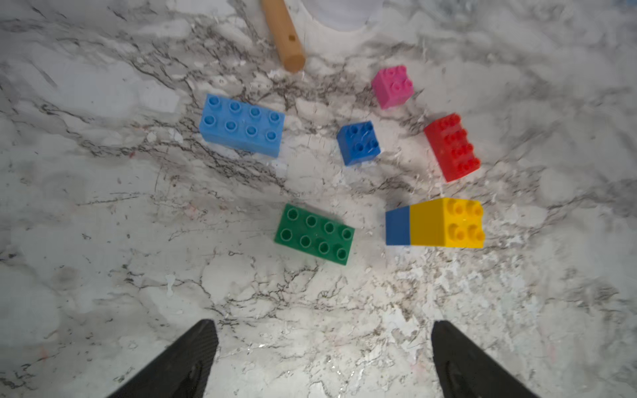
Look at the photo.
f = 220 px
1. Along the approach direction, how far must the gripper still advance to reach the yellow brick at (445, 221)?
6.9 cm.
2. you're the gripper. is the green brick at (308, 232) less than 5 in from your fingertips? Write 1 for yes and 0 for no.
1
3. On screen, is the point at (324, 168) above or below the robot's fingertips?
Above.
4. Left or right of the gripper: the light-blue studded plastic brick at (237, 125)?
Left.
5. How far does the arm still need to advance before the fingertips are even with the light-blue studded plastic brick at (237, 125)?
13.1 cm.
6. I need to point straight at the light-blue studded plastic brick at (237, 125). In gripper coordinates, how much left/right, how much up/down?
Left 7.0 cm, up 5.8 cm.
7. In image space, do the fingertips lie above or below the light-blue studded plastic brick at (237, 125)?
Below.
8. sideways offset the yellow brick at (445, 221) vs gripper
Right 8.5 cm.
